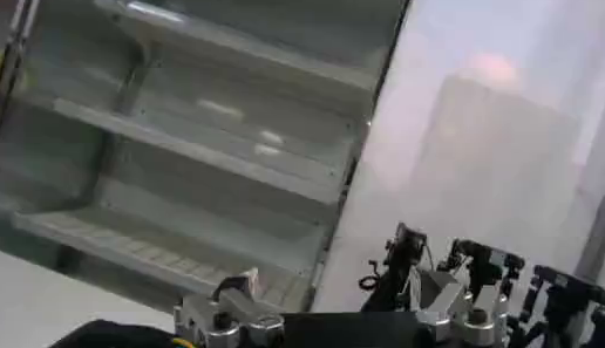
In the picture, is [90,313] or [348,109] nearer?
[90,313]

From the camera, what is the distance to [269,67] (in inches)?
49.33

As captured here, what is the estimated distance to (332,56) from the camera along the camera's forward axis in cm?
153.0

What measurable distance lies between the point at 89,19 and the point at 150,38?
7.95 inches

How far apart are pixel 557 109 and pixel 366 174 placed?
0.866 metres

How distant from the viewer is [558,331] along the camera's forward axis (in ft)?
3.716

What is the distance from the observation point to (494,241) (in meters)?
1.602

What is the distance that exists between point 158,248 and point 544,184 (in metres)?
1.548

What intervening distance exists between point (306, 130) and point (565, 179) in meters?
1.125

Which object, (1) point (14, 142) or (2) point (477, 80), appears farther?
(2) point (477, 80)

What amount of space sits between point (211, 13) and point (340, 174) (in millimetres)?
815

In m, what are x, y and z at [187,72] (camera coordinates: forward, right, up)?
(1.567, -0.446, 0.394)

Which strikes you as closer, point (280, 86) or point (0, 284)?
point (0, 284)

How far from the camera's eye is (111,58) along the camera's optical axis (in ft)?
4.682

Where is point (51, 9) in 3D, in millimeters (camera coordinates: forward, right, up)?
(1142, -693, 451)

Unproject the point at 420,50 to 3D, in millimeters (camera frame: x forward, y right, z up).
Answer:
(1637, 499, 517)

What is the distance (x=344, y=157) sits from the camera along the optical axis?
1480mm

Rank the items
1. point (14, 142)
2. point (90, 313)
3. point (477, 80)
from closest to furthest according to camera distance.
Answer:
point (90, 313), point (14, 142), point (477, 80)

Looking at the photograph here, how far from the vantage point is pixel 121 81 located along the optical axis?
151.1cm

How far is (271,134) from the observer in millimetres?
1515

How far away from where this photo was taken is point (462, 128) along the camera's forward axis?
1.615 m

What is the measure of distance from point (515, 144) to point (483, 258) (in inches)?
26.52

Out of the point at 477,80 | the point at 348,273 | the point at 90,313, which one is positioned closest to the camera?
the point at 90,313
